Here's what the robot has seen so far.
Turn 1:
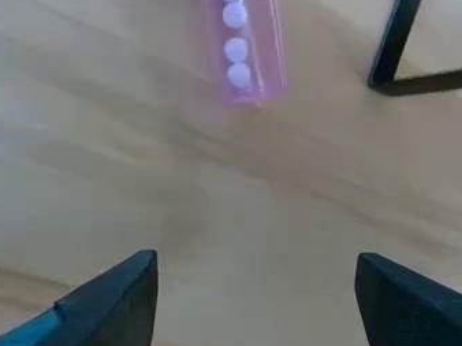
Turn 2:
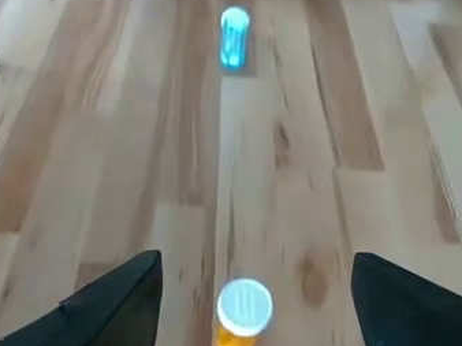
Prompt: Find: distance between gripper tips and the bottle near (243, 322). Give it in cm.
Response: 11.0

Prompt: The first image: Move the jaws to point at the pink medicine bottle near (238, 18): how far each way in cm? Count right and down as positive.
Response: [-0.6, -6.1]

